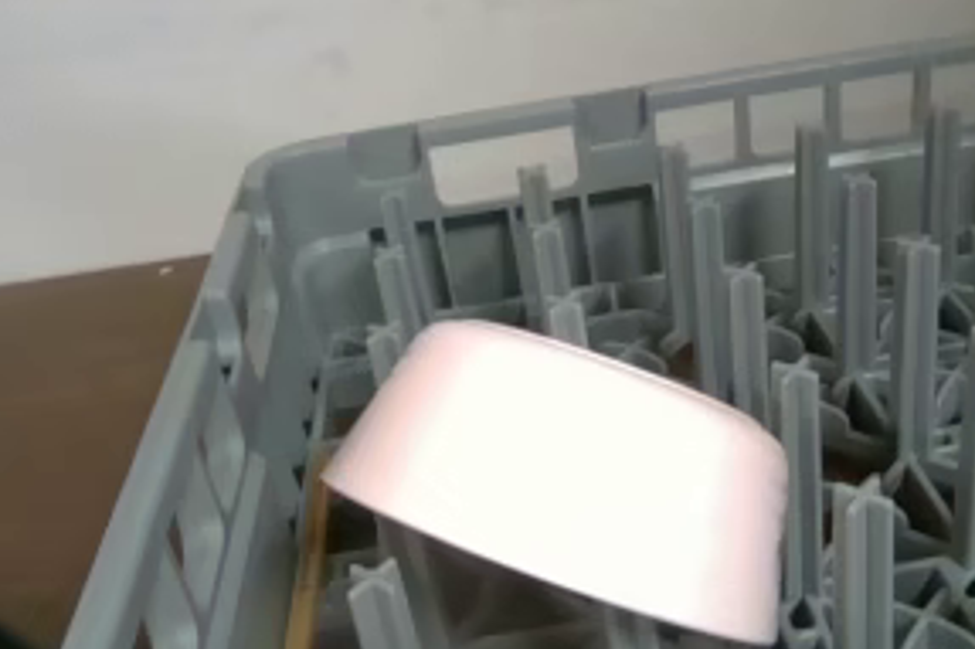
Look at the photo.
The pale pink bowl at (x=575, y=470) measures 5 cm across.
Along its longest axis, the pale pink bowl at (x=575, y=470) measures 10 cm.
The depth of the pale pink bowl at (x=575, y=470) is 23 cm.
